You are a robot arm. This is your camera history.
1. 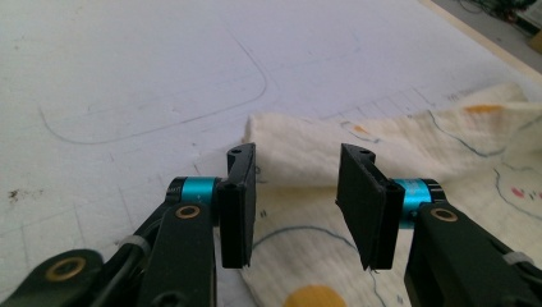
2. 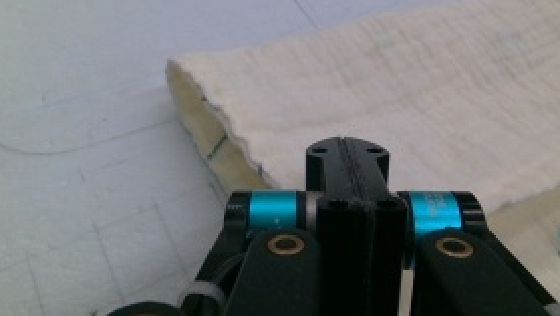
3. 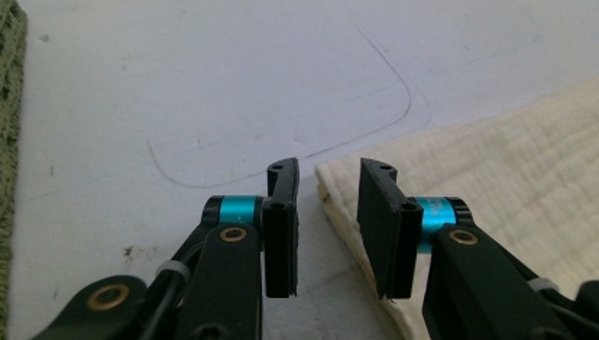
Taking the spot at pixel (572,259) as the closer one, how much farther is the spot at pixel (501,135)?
By about 32 millimetres.
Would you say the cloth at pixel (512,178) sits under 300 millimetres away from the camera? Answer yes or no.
Yes.
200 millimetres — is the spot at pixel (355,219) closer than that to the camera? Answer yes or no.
Yes.
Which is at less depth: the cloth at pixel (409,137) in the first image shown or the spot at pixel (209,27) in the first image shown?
The cloth at pixel (409,137) in the first image shown is nearer.
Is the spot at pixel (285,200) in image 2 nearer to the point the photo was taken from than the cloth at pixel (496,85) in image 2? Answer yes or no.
Yes.
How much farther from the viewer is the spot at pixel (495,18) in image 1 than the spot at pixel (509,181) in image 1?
2171 millimetres, approximately.
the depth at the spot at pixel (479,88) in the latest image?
189 millimetres.
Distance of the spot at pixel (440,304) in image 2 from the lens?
Estimated at 64 millimetres.
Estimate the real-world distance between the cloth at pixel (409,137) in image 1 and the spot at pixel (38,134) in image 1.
The distance is about 234 millimetres.
